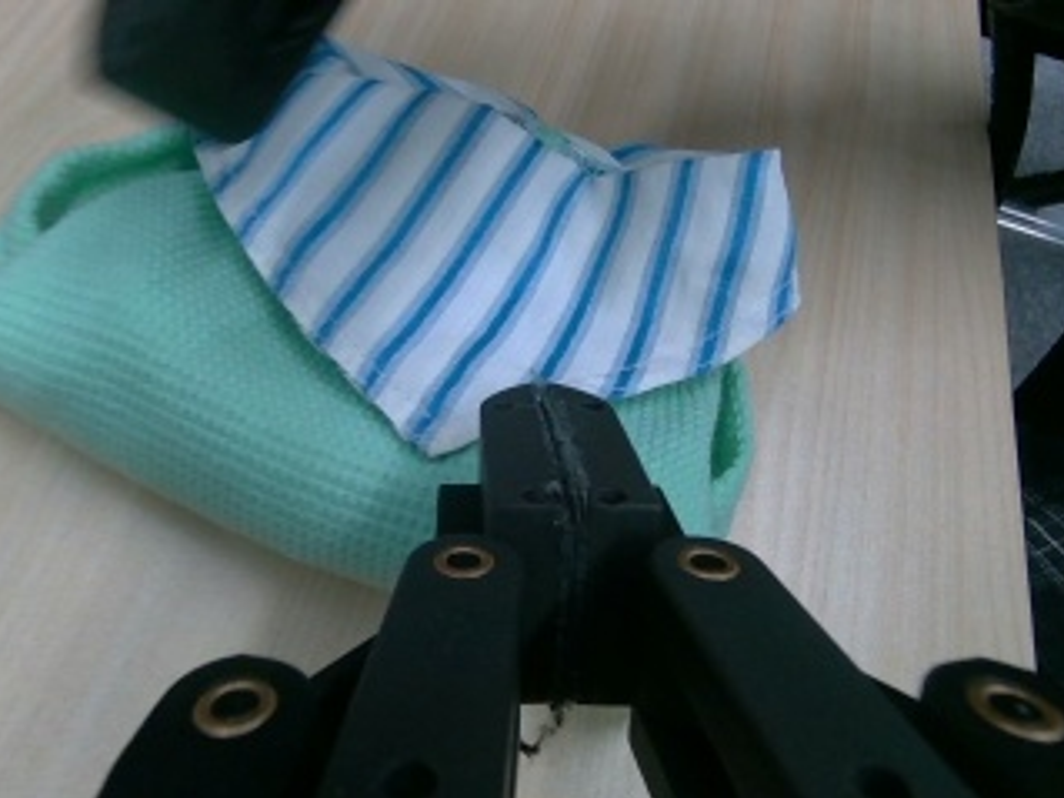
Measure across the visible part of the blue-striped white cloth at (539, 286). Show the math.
Actual size ~ 11.3 cm
Opposite edges: (220, 207), (754, 340)
Size in the image = sqrt((754 - 220)**2 + (340 - 207)**2) = 550 px
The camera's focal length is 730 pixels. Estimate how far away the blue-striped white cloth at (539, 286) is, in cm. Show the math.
Depth = focal length * actual size / size in the image = 730 * 11.3 / 550 = 15.0 cm
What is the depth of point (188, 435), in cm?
13.4
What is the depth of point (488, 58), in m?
0.234
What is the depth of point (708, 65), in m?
0.243
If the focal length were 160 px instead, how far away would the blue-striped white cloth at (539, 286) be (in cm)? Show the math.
Depth = focal length * actual size / size in the image = 160 * 11.3 / 550 = 3.3 cm
